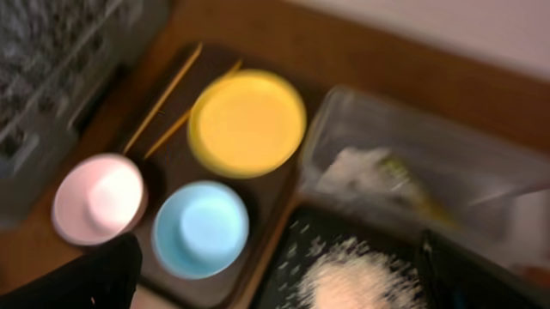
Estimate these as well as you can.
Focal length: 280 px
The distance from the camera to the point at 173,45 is 54 cm.
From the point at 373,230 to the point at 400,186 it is 7 cm.
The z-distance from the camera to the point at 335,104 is 38 cm.
